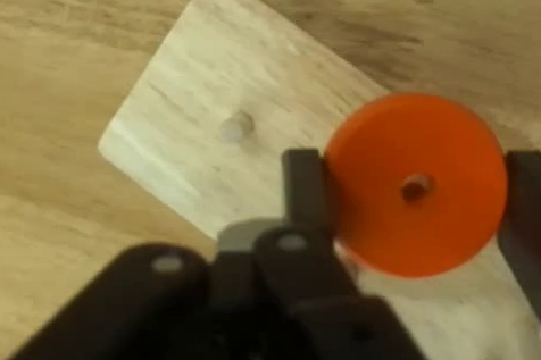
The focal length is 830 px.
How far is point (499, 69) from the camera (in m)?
0.198
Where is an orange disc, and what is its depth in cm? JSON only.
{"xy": [416, 224], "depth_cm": 16.5}
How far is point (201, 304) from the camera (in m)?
0.116
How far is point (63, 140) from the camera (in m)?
0.220
